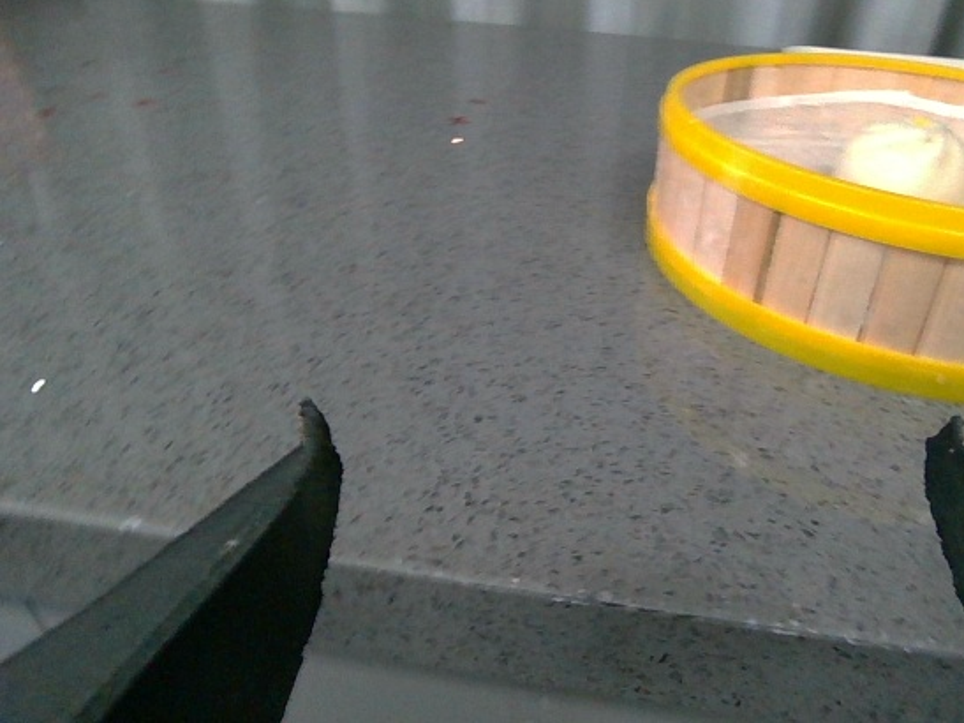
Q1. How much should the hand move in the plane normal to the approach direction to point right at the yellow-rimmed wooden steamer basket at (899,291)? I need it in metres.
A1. To center the yellow-rimmed wooden steamer basket at (899,291) on the tool axis, the gripper moves 0.098 metres right and 0.037 metres down.

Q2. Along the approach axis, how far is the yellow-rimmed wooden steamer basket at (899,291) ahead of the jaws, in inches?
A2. Approximately 4.7 inches.

